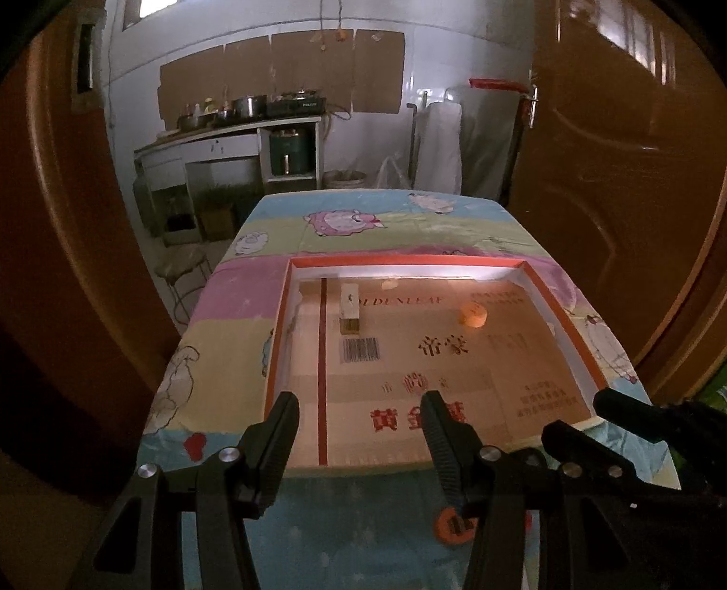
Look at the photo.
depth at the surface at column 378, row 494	6.4 in.
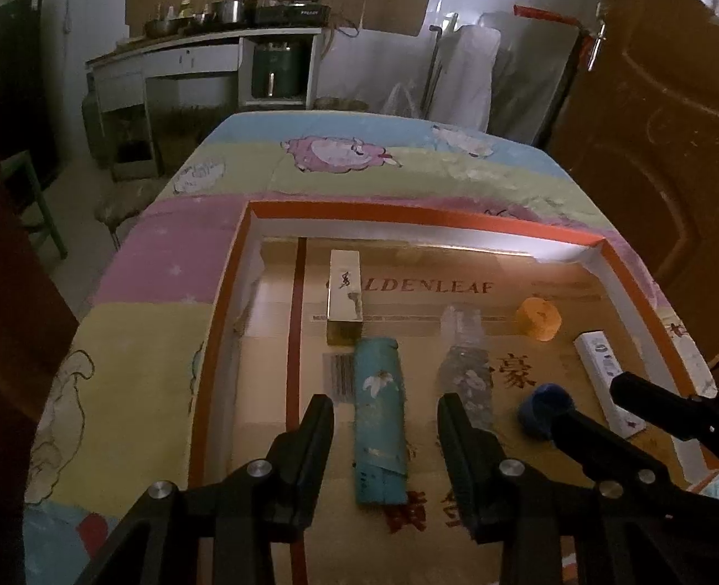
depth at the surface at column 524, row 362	7.2 in.
